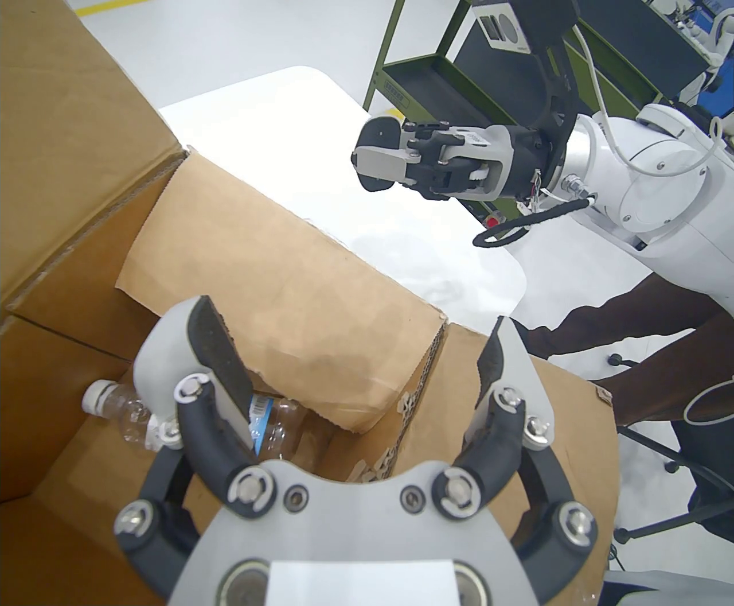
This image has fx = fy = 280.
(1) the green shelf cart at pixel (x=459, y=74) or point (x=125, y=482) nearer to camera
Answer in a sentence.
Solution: Checking the green shelf cart at pixel (x=459, y=74) against point (x=125, y=482), the one with less depth is point (x=125, y=482).
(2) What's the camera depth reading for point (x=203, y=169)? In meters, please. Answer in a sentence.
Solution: As far as I can tell, point (x=203, y=169) is 0.198 m from the camera.
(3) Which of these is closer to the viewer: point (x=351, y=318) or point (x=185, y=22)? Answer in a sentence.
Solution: Of point (x=185, y=22) and point (x=351, y=318), the one nearer the lens is point (x=351, y=318).
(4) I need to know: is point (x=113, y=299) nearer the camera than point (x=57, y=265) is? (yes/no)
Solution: no
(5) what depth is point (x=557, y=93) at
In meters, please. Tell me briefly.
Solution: Point (x=557, y=93) sits 0.183 m from the camera.
